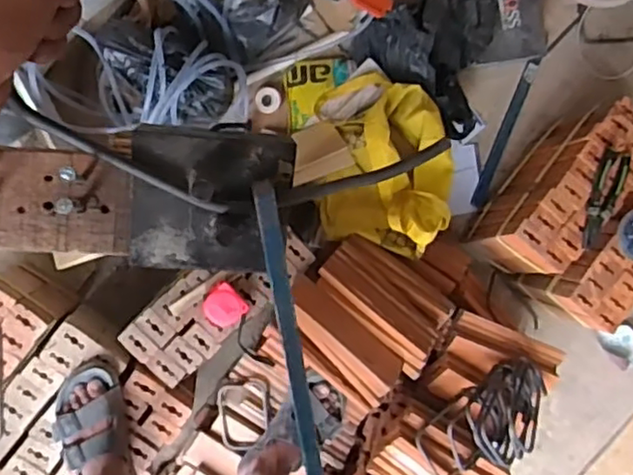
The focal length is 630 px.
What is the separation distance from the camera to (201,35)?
1129 mm

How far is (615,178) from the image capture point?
1.185 meters

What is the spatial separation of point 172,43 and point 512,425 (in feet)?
2.942

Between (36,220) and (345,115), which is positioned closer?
(36,220)

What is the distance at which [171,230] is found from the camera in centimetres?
36.2

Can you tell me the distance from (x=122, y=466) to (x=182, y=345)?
0.217 m

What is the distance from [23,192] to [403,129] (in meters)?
0.977

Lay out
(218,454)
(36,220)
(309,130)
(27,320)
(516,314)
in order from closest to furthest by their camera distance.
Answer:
(36,220), (27,320), (218,454), (309,130), (516,314)

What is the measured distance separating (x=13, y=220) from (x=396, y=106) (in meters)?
0.982

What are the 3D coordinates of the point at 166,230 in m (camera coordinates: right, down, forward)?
(-0.087, -0.004, 0.361)

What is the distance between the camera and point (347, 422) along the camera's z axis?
1166 millimetres

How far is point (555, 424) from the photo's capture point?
1.491m

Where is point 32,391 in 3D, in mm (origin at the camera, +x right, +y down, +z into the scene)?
(-477, 258, 1040)

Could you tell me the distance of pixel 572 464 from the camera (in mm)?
1481

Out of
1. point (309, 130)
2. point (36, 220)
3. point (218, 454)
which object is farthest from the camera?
point (309, 130)

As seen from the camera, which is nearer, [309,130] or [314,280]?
[314,280]

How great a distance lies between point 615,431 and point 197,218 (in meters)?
1.446

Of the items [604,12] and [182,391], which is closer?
[182,391]

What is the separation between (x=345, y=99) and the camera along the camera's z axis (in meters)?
1.255

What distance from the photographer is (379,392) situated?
106.1 centimetres

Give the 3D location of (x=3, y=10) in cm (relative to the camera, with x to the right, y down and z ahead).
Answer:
(-13.6, -9.8, 26.8)

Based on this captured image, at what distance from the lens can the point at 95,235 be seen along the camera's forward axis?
1.178 ft

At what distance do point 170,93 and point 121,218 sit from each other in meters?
0.733
